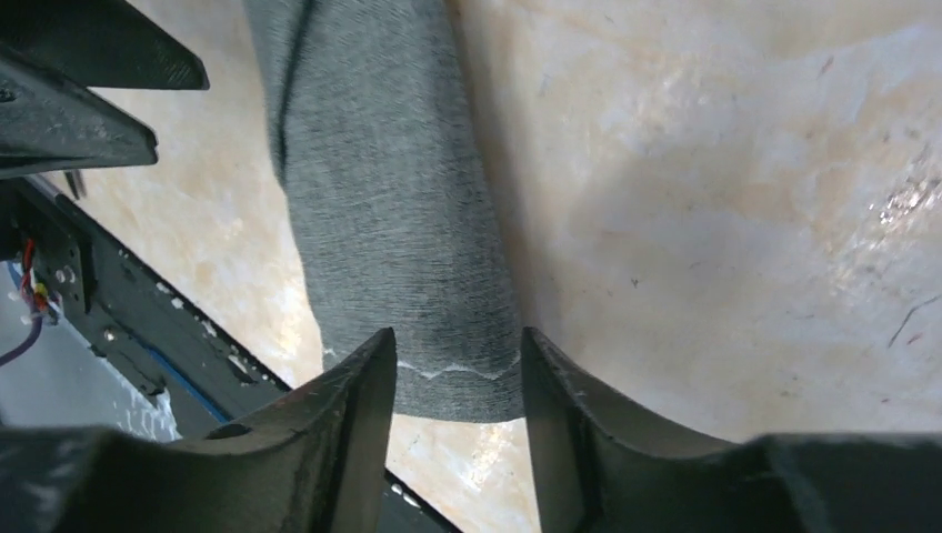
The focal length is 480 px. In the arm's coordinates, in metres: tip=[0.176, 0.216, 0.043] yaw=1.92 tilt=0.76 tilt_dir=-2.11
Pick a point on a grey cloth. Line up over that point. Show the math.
Grey cloth: at (378, 158)
Where the gripper would land: (477, 322)
Gap right in the image ≈ -0.037 m
Gap up in the image ≈ 0.052 m
Image right, in the arm's axes = (cos(yaw), sin(yaw)) = (cos(1.92), sin(1.92)) = (-0.342, 0.940)
Image up, in the arm's axes = (-sin(yaw), cos(yaw)) = (-0.940, -0.342)
Move = gap right × image right + gap up × image up = -0.037 × (-0.342, 0.940) + 0.052 × (-0.940, -0.342) = (-0.036, -0.053) m
New position = tip + move = (0.176, 0.216) + (-0.036, -0.053) = (0.140, 0.163) m
Length of the move = √((-0.036)² + (-0.053)²) = 0.064 m
Lined up already (within 0.02 m)? 0.064 ≥ 0.02, so no
